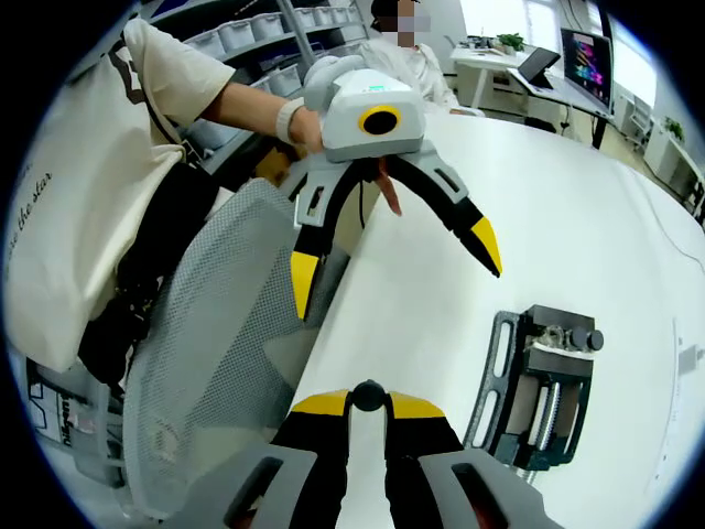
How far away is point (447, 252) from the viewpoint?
0.874 ft

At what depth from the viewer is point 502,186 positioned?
0.295m

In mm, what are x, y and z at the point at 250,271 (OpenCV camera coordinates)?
(-128, -12, 246)

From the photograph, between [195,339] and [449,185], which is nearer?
[449,185]

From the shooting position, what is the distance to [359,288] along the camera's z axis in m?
0.274

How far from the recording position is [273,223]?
243mm

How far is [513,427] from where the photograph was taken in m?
0.142

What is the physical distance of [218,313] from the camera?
222mm

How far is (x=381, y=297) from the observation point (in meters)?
0.261

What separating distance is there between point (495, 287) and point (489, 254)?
8.8 centimetres

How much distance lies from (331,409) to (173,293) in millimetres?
209

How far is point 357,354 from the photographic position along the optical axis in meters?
0.237

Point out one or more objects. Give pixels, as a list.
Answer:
- grey mesh chair (221,365)

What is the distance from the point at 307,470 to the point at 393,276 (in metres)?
0.237

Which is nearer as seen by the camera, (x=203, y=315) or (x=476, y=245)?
(x=476, y=245)

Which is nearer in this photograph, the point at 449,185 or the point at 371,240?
the point at 449,185

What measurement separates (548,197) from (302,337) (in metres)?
0.435

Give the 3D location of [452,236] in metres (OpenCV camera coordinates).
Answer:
(0.112, -0.057, 0.276)
